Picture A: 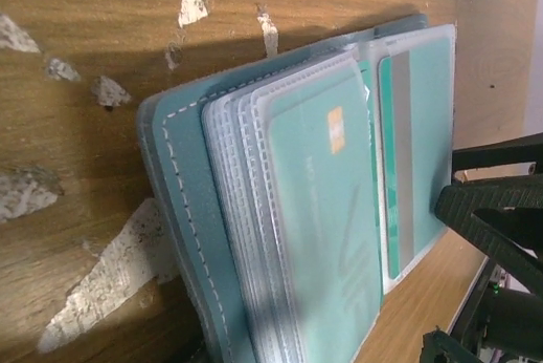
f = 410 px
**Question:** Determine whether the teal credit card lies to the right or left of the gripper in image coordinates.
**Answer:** right

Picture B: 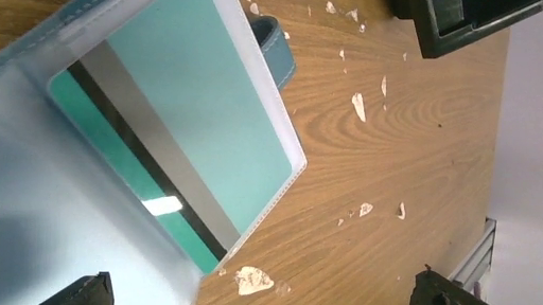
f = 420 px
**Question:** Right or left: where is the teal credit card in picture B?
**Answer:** left

